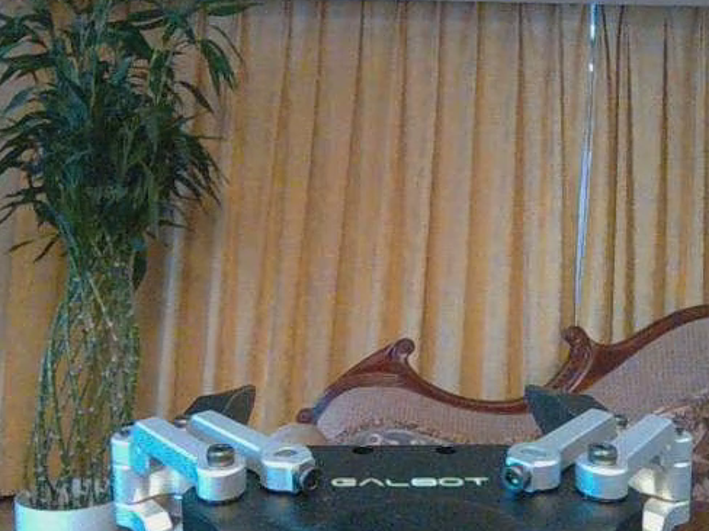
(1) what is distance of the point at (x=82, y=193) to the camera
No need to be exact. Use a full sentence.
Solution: The distance from the camera to the point at (x=82, y=193) is 1.8 m.
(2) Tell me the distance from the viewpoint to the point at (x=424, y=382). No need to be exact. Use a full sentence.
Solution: The distance from the camera to the point at (x=424, y=382) is 1.9 m.
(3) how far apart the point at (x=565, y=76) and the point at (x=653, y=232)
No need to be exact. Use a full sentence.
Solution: The estimated distance from the point at (x=653, y=232) to the point at (x=565, y=76) is 0.8 m.
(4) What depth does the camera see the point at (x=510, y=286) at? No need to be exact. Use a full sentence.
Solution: The point at (x=510, y=286) sits 2.4 m from the camera.
